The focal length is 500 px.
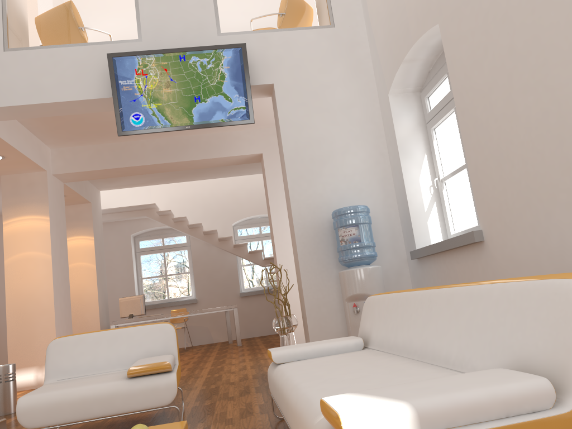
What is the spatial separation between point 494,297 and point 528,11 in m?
1.92

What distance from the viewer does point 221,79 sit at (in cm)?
508

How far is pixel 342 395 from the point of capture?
4.37 ft

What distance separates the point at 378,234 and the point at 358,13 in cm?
251

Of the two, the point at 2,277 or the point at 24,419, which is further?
the point at 2,277

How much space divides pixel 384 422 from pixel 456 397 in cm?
19

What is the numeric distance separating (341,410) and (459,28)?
3.14 meters

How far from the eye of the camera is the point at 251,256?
10685mm

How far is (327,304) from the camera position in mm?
4941

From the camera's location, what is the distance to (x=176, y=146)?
300 inches

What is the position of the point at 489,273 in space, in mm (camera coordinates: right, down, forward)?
(1436, 421, 3503)

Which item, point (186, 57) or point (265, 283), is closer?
point (186, 57)

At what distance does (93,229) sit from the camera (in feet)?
30.4

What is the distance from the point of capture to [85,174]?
24.8ft

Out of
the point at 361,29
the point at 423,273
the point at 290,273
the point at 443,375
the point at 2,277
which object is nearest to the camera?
the point at 443,375

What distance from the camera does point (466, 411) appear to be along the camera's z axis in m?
1.15

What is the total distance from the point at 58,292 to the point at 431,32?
19.5 feet

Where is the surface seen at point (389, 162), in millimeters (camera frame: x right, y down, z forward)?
(1105, -551, 5284)

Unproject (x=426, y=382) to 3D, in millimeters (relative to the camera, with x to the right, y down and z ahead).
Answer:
(378, 454, 1334)

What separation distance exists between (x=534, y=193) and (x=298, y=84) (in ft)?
10.1

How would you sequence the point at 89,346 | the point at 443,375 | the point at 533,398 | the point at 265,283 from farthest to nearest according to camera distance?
the point at 265,283
the point at 89,346
the point at 443,375
the point at 533,398

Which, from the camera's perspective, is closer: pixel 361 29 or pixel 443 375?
pixel 443 375

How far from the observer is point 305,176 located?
5168mm
